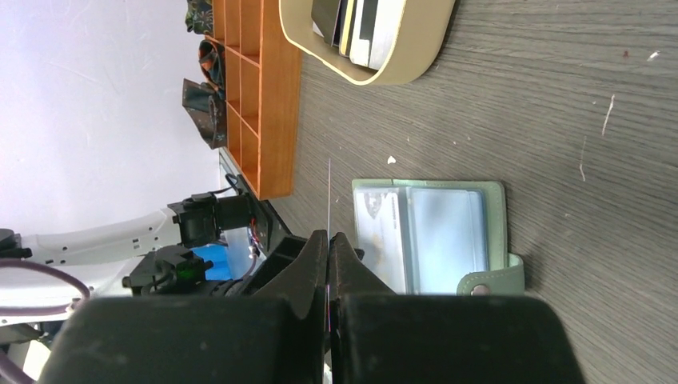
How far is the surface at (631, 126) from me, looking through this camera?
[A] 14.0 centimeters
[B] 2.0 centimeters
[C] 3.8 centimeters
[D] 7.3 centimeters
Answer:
A
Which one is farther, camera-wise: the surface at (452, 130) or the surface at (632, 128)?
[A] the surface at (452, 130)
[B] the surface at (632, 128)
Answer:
A
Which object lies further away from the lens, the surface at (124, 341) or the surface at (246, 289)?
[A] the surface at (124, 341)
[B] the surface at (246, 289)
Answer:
B
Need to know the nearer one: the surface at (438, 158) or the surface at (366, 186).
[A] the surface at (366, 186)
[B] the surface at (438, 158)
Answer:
B
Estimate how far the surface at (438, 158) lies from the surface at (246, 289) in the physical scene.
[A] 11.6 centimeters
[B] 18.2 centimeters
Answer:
B
